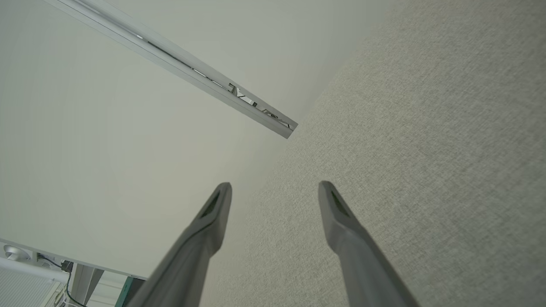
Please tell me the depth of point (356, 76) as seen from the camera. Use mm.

Approximately 323 mm

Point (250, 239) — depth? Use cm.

Approximately 33.8 cm

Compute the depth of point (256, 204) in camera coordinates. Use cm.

Approximately 39.2 cm

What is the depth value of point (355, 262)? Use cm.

Approximately 6.5 cm

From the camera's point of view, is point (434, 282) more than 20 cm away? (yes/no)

No

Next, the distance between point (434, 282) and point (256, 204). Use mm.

Approximately 300 mm

